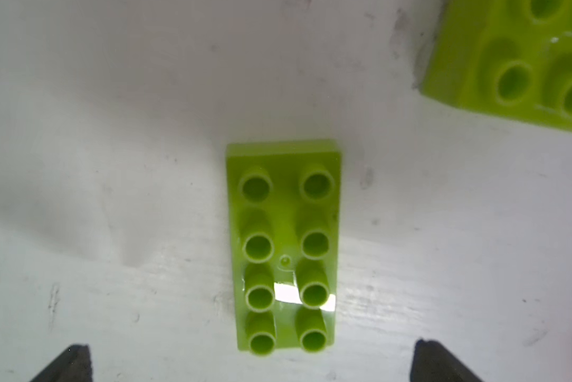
Which side of the green oblong lego at column 285, row 245, right or left in the image, would need padding to protect it from a sideways knock against the green square lego at column 528, row 40?
Answer:
right
After a left-right flip of the picture, where would the green square lego at column 528, row 40 sit relative to the green oblong lego at column 285, row 245: left or right?
Answer:
left
